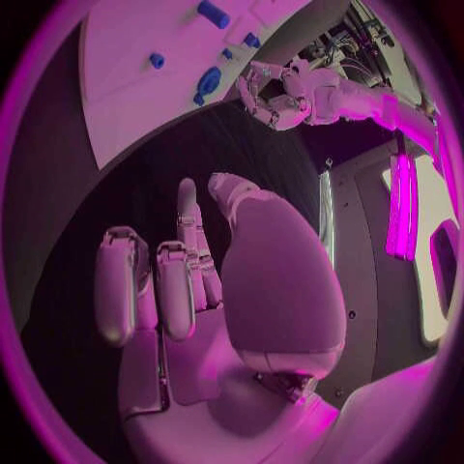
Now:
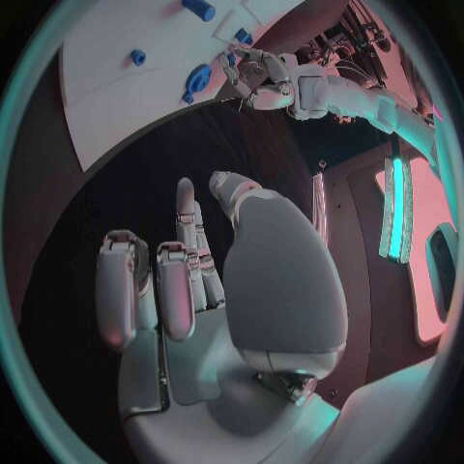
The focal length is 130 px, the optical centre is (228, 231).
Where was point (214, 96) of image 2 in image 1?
[222, 97]
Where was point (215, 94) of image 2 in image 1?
[223, 95]
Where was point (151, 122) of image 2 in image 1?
[164, 123]
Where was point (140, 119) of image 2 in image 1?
[154, 120]
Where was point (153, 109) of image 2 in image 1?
[166, 111]
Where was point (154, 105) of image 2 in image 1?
[167, 107]
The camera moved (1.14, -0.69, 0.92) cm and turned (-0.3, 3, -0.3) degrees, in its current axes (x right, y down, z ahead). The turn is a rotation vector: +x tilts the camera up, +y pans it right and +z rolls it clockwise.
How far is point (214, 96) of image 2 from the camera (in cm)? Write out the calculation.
In image 1: (222, 97)
Lens distortion: small
Corrected for the turn = (222, 97) rotated by (0.3, -3, 0.3) degrees = (216, 95)
Shift in x = 216 - 214 = 2 px, too small to triangulate
Depth ≈ 32.7 cm
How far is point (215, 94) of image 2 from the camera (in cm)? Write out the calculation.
In image 1: (223, 95)
Lens distortion: small
Corrected for the turn = (223, 95) rotated by (0.3, -3, 0.3) degrees = (217, 93)
Shift in x = 217 - 215 = 2 px, too small to triangulate
Depth ≈ 32.0 cm
